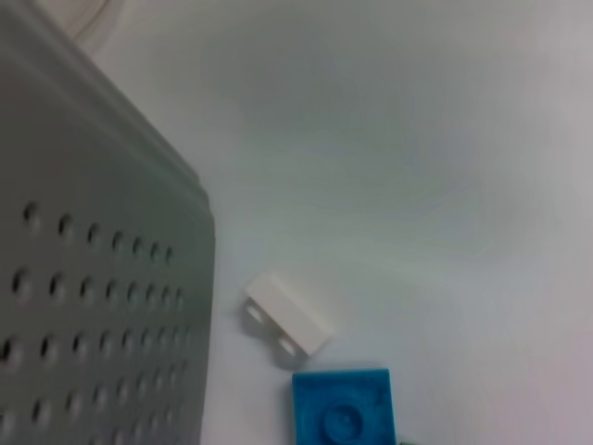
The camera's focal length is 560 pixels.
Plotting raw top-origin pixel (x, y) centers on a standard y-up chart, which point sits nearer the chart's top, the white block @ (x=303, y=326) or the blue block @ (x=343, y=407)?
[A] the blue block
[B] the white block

A

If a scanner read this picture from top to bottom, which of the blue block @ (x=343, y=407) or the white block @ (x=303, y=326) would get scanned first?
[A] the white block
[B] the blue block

A

